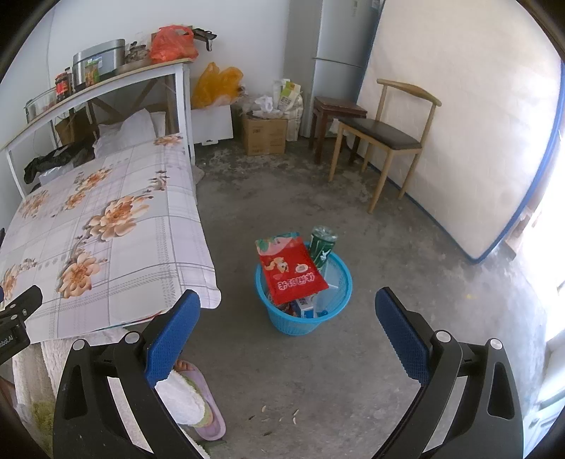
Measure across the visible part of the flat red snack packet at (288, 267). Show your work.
Physical size ≈ 13.8 cm
Edges: (264, 275), (313, 259)
Apparent size = √((313 - 264)² + (275 - 259)²) = 52 px
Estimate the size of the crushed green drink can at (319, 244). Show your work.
Physical size ≈ 9.7 cm
Edges: (313, 261), (327, 228)
Apparent size = √((327 - 313)² + (261 - 228)²) = 36 px
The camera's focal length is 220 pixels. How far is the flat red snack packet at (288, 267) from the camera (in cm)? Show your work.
Distance from the camera = focal length · physical size / apparent size = 220 · 13.8 / 52 = 58.4 cm
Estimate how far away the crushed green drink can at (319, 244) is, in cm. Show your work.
Distance from the camera = focal length · physical size / apparent size = 220 · 9.7 / 36 = 59.3 cm
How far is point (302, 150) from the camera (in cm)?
162.2
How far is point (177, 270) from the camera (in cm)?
23.4
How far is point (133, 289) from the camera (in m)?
0.20
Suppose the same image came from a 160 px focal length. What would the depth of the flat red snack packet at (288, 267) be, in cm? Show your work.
Distance from the camera = focal length · physical size / apparent size = 160 · 13.8 / 52 = 42.5 cm
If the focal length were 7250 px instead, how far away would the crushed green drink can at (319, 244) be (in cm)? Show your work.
Distance from the camera = focal length · physical size / apparent size = 7250 · 9.7 / 36 = 1953.5 cm
